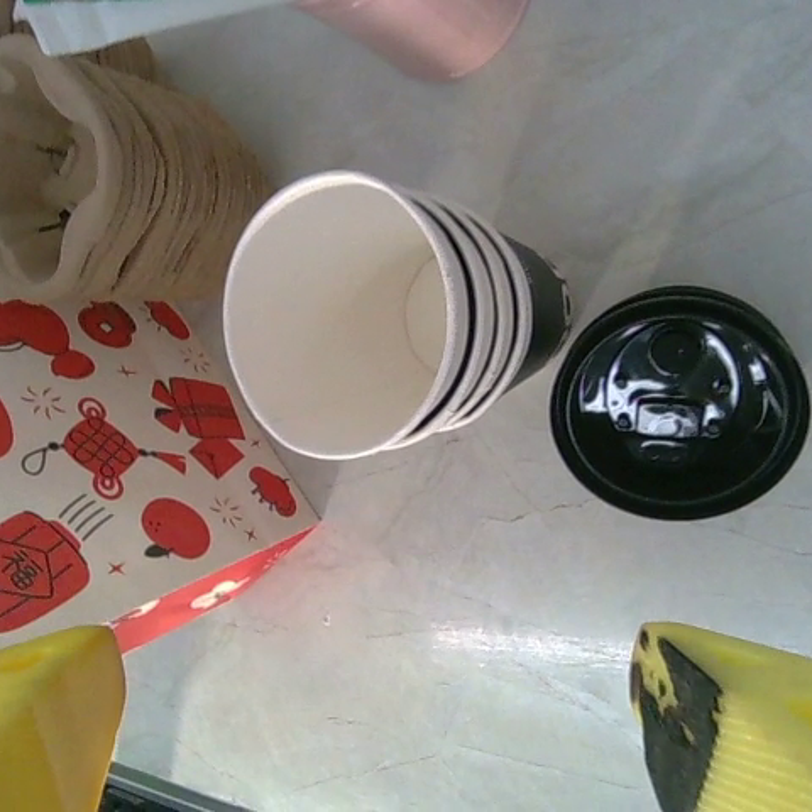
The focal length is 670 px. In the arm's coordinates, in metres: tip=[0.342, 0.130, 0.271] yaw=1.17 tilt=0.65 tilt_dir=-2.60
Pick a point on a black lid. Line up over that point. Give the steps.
Black lid: at (679, 406)
Going straight down, the gripper lands at: (644, 446)
Gap right in the picture ≈ 0.013 m
Gap up in the picture ≈ 0.018 m
Picture right, in the arm's axes = (cos(yaw), sin(yaw)) = (cos(1.17), sin(1.17)) = (0.390, 0.921)
Picture up, in the arm's axes = (-sin(yaw), cos(yaw)) = (-0.921, 0.390)
Move = gap right · picture right + gap up · picture up = 0.013 · (0.390, 0.921) + 0.018 · (-0.921, 0.390) = (-0.012, 0.019) m
Goal = tip + move = (0.342, 0.130) + (-0.012, 0.019) = (0.330, 0.149) m
Length of the move = √((-0.012)² + 0.019²) = 0.022 m
Lined up before moving (within 0.02 m)? 0.022 ≥ 0.02, so no
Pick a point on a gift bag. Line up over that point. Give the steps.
Gift bag: at (46, 469)
Going straight down, the gripper lands at: (644, 446)
Gap right in the picture ≈ -0.236 m
Gap up in the picture ≈ -0.011 m
Picture right, in the arm's axes = (cos(yaw), sin(yaw)) = (cos(1.17), sin(1.17)) = (0.390, 0.921)
Picture up, in the arm's axes = (-sin(yaw), cos(yaw)) = (-0.921, 0.390)
Move = gap right · picture right + gap up · picture up = -0.236 · (0.390, 0.921) + (-0.011) · (-0.921, 0.390) = (-0.082, -0.222) m
Goal = tip + move = (0.342, 0.130) + (-0.082, -0.222) = (0.260, -0.092) m
Length of the move = √((-0.082)² + (-0.222)²) = 0.237 m
Lined up before moving (within 0.02 m)? 0.237 ≥ 0.02, so no
